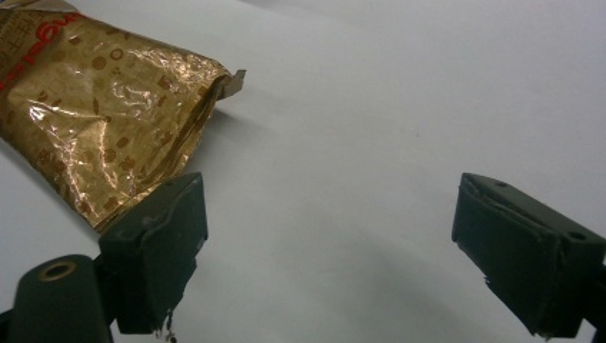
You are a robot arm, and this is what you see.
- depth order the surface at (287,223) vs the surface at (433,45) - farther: the surface at (433,45)
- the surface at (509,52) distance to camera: 18.8 cm
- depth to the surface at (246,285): 12.4 cm
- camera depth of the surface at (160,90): 13.2 cm
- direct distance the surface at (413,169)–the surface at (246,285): 9.2 cm
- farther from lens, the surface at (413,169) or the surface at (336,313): the surface at (413,169)
